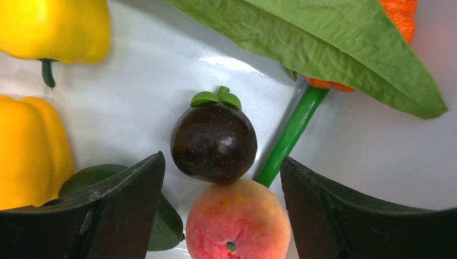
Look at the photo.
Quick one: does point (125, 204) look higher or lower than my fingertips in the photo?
Point (125, 204) is lower in the photo.

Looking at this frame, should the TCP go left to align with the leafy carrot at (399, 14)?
Nope.

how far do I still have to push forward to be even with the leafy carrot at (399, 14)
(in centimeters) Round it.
The forward distance from the fingertips along the gripper's axis to the leafy carrot at (399, 14) is 5 centimeters.

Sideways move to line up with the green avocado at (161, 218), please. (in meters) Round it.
Measured sideways from the fingers, the position of the green avocado at (161, 218) is 0.05 meters to the left.

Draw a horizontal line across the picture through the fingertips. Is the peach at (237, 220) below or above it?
In the picture, the peach at (237, 220) is below the fingertips.

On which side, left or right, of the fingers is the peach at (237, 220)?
Relative to the gripper, the peach at (237, 220) is on the right.

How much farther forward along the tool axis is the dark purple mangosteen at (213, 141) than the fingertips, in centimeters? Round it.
Along where the gripper points, the separation between its tips and the dark purple mangosteen at (213, 141) is 1 centimeter.

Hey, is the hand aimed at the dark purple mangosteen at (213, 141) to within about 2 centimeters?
Yep.

